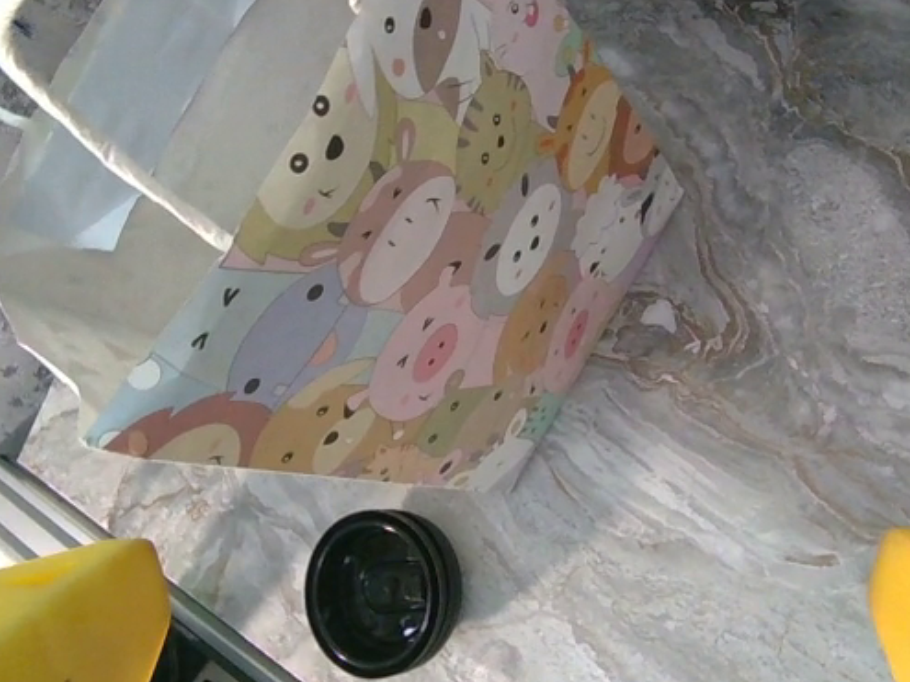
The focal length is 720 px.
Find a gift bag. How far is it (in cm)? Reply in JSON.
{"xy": [396, 219], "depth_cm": 23.4}
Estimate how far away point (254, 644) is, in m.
0.478
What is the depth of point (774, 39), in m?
0.432
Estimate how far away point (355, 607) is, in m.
0.418
